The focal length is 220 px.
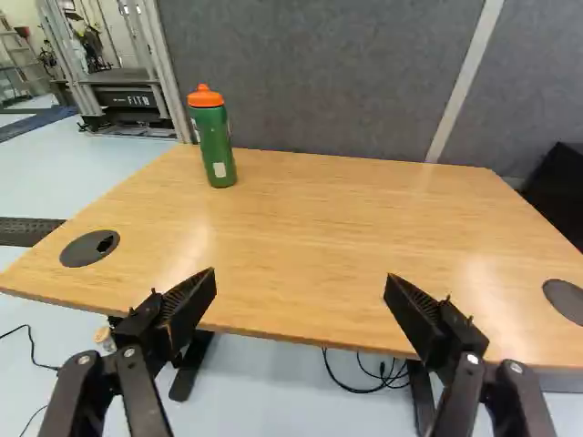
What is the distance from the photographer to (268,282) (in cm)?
35.1

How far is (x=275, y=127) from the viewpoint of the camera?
0.722m

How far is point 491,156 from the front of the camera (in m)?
0.704

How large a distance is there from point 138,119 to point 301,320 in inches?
135.35

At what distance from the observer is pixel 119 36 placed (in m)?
5.093

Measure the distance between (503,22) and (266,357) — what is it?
1.255 meters

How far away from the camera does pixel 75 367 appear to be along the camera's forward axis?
0.092 meters

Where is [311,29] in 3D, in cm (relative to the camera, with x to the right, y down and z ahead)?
(3.2, -51.2, 55.6)

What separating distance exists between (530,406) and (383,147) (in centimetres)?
75.2

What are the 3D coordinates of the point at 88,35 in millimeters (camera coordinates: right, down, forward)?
(-4794, -4374, 4676)

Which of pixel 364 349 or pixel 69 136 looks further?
pixel 69 136

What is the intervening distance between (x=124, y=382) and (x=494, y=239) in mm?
597

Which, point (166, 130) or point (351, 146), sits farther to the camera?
point (166, 130)

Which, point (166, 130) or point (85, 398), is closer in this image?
point (85, 398)

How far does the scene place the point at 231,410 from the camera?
743 millimetres

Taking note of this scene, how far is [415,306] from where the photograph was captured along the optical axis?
13.6 cm

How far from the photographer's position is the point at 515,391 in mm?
88

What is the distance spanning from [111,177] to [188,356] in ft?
6.433

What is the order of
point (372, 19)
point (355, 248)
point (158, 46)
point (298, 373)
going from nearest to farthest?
point (355, 248) < point (372, 19) < point (158, 46) < point (298, 373)

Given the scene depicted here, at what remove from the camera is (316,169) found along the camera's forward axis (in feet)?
2.150

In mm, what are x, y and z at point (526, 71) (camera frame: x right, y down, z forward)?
(606, -417, 554)

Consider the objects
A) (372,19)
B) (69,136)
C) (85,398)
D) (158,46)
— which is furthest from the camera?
(69,136)

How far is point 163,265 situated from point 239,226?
0.151 metres
